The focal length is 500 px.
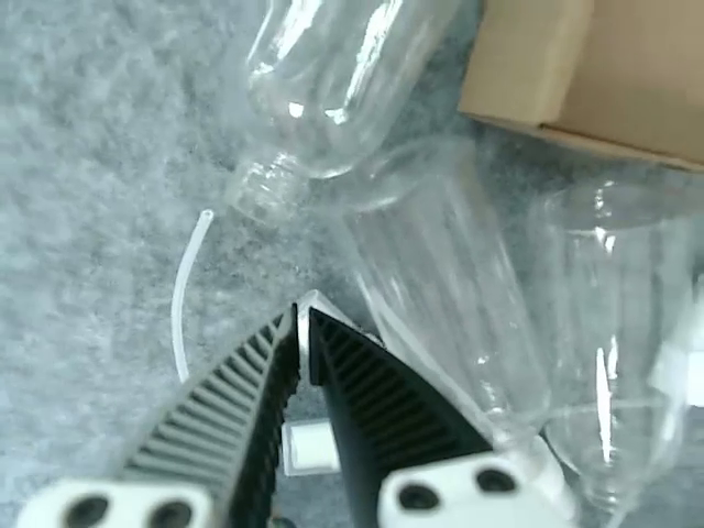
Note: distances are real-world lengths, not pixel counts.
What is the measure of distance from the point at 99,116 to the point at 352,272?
8.6 centimetres

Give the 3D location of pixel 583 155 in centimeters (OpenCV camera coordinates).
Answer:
(7.2, -3.4, 15.4)

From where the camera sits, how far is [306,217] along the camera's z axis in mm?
152

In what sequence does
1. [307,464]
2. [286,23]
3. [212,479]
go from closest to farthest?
[212,479] < [286,23] < [307,464]

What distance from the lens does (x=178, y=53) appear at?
13.8cm

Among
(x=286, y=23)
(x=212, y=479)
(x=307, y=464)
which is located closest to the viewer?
(x=212, y=479)

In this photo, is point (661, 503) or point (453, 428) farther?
point (661, 503)

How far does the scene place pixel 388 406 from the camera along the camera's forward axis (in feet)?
0.320

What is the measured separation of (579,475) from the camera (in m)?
0.182

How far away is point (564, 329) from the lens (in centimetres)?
16.7

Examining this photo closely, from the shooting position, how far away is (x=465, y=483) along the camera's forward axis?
0.249 feet

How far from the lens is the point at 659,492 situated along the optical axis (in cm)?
19.4

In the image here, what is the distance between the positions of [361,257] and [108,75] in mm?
89

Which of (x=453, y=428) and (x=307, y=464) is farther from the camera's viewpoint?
(x=307, y=464)

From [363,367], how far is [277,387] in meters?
0.019

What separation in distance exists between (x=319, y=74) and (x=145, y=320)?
9.2 cm

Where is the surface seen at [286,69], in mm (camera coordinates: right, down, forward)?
(-18, -56, 141)

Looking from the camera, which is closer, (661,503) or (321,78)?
(321,78)

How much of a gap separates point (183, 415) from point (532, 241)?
0.118m

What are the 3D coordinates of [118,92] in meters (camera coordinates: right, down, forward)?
(-0.065, -0.049, 0.140)

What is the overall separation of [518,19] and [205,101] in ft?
0.280

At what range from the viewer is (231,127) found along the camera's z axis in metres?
0.144

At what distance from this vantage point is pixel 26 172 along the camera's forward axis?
14.4 centimetres
